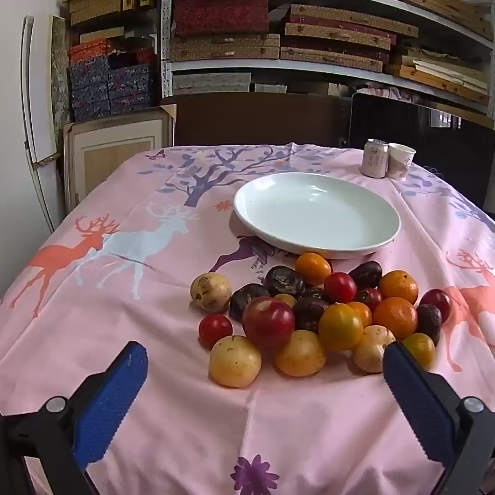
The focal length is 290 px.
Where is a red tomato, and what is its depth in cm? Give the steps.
Position in the image: (215, 327)
Endpoints: (199, 338), (228, 319)
Span in the image = sqrt((228 - 199)^2 + (338 - 319)^2) = 35 px
Physical span: about 3.1 cm
Distance from the camera = focal length * physical span / span in the image = 290 * 3.1 / 35 = 25.7 cm
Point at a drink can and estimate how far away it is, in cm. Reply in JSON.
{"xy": [373, 166], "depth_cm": 64.3}
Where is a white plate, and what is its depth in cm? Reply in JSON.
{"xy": [300, 213], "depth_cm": 45.8}
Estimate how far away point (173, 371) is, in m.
0.220
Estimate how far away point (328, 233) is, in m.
0.409
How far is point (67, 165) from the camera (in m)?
1.214
